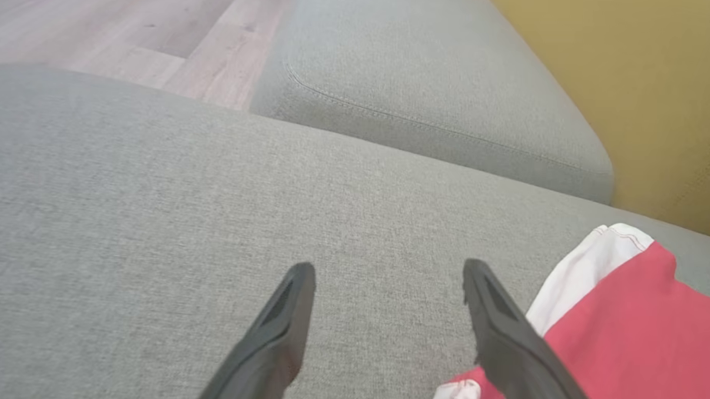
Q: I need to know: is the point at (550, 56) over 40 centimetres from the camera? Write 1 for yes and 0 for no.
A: 1
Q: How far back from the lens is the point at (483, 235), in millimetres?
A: Around 276 millimetres.
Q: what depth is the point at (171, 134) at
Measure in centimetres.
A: Around 28.3 centimetres.
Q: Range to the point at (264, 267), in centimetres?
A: I'd say 20.6 centimetres.
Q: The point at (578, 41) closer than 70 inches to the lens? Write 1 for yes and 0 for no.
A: 1
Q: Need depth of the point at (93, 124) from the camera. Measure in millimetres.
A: Close to 271 millimetres.
